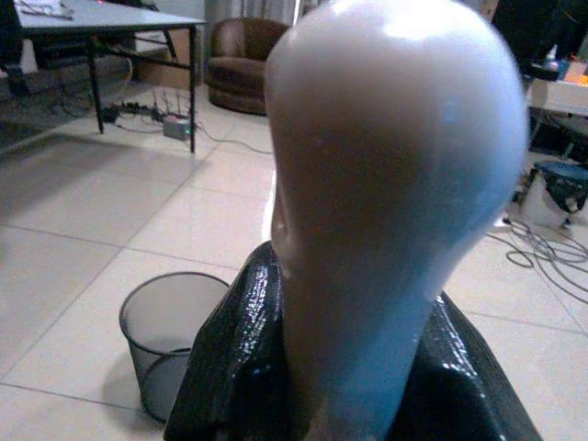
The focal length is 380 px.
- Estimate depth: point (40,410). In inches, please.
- 30.2 inches
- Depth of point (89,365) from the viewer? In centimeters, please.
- 85.8 centimeters
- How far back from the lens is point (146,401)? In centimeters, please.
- 77.8 centimeters
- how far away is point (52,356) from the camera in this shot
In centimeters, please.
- 86.4 centimeters
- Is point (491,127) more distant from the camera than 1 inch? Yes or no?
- Yes
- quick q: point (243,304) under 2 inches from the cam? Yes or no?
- No
